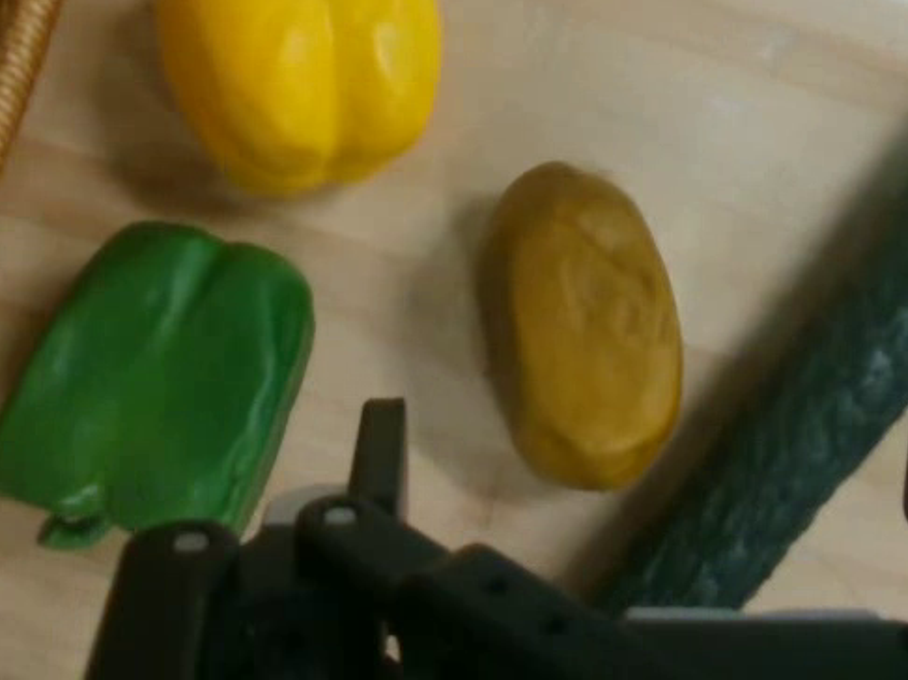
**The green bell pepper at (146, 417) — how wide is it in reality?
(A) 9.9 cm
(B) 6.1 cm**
(B)

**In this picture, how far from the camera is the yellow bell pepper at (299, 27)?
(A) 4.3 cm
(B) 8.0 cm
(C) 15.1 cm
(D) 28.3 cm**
(D)

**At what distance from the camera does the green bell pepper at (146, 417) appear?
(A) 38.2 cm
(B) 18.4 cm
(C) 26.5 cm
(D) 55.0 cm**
(C)

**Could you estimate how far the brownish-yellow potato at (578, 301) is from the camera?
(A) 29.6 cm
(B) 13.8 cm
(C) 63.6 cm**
(A)

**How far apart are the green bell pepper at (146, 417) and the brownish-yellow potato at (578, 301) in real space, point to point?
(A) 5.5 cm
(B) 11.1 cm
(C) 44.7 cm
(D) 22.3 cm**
(B)

